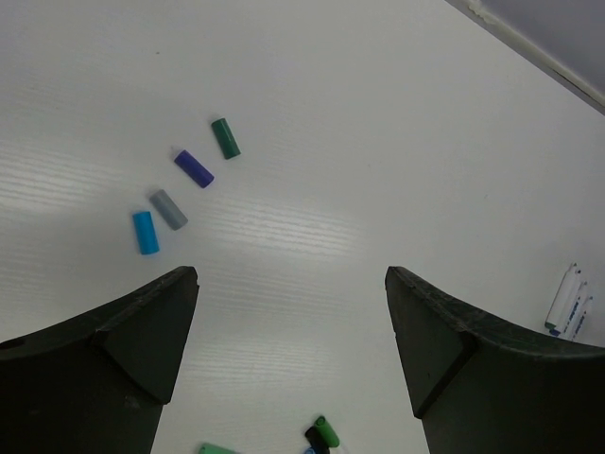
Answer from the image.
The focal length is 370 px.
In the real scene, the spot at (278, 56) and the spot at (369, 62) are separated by 10cm, point to point.
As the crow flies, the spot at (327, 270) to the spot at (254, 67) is 19cm.
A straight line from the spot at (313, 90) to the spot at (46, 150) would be 21cm long.
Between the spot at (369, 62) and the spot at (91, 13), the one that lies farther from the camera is the spot at (369, 62).
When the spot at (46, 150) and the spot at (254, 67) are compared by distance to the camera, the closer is the spot at (46, 150).
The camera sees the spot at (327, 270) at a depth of 34cm.
